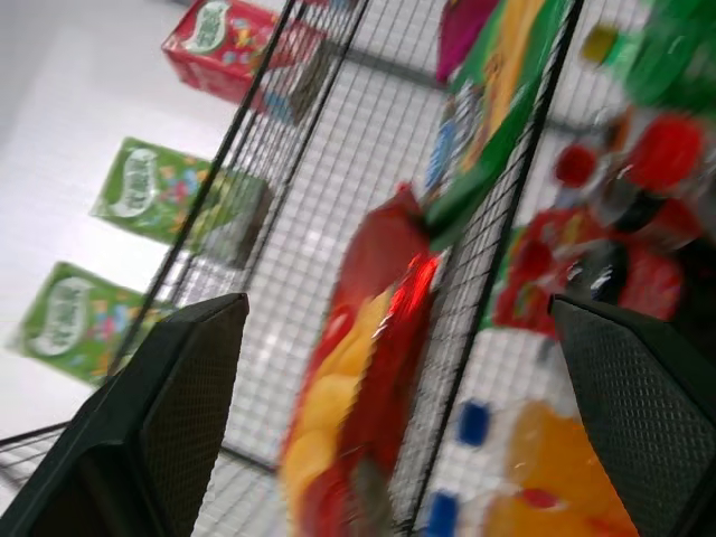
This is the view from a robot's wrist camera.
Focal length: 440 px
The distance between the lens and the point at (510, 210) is 16cm.
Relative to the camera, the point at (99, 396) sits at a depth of 6cm.
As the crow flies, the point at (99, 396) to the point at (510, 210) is 14cm.
